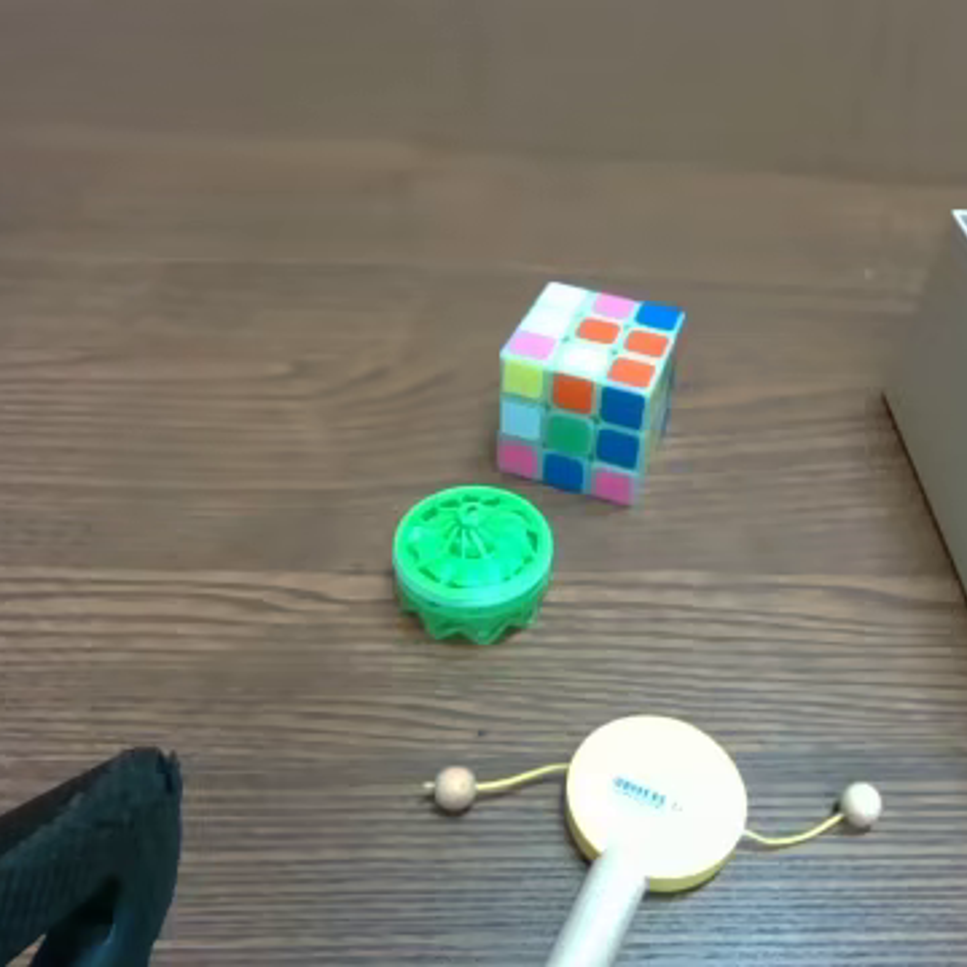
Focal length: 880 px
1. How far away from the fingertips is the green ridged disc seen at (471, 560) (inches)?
About 7.4 in.
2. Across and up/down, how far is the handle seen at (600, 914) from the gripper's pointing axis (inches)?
0.1 in left / 4.5 in down.
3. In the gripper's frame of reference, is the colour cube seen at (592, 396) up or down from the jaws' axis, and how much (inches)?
1.3 in down.
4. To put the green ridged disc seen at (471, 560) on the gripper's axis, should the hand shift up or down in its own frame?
Down.
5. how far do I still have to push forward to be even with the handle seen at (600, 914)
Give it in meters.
About 0.073 m.
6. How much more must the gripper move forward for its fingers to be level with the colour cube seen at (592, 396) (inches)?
About 8.6 in.
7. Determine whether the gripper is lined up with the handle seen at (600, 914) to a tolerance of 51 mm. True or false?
False.
